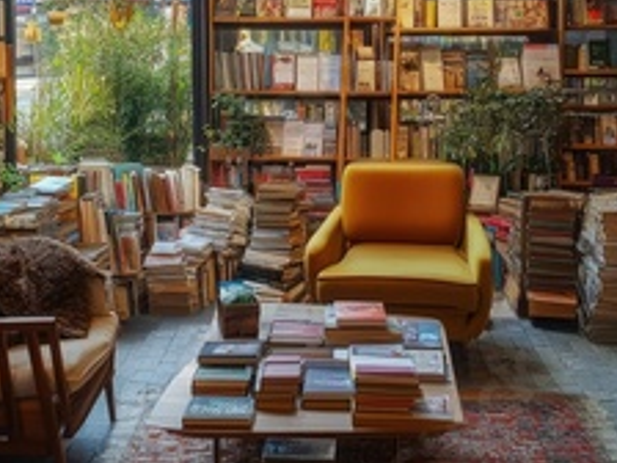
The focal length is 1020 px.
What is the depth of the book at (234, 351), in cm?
377.1
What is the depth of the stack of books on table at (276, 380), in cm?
345.9
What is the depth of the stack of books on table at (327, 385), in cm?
347.3
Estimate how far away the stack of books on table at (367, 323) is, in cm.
397.5
